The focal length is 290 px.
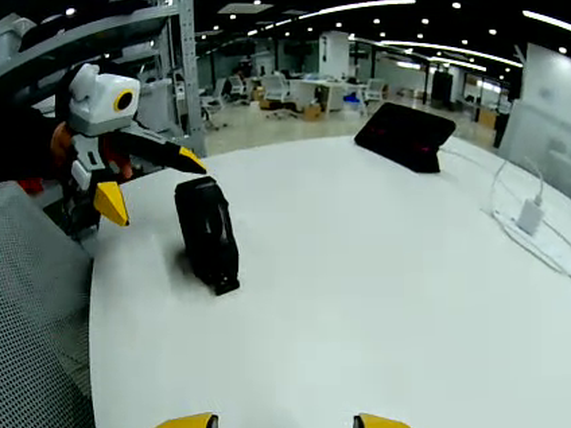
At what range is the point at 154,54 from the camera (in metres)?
1.61

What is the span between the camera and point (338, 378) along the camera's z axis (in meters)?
0.17

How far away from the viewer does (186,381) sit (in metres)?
0.17

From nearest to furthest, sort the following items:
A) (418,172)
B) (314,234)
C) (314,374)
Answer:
1. (314,374)
2. (314,234)
3. (418,172)

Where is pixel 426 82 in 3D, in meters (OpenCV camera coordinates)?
(2.793, -2.840, 4.916)

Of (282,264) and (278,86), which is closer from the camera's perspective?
(282,264)

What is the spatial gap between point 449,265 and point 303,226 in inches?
6.95

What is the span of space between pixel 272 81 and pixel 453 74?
3.90m

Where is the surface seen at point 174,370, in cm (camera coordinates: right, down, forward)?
(-8.3, 11.1, 17.4)

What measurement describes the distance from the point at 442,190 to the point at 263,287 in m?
0.38

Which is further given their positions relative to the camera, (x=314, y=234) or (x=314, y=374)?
(x=314, y=234)

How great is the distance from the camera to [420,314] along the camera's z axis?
0.718ft

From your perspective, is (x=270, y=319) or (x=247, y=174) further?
(x=247, y=174)

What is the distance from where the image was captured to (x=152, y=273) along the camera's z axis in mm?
269

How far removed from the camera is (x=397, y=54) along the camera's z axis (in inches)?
195.86

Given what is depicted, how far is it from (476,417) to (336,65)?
591.8 cm

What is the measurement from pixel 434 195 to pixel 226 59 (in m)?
5.97

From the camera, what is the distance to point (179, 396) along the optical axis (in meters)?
0.16

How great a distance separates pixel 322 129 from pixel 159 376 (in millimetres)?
3423

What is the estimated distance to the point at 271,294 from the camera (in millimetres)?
245

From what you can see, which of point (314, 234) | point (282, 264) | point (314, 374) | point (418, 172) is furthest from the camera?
point (418, 172)

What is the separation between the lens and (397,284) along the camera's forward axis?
252mm

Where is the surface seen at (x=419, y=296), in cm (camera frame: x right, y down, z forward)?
(12.6, 7.3, 23.8)
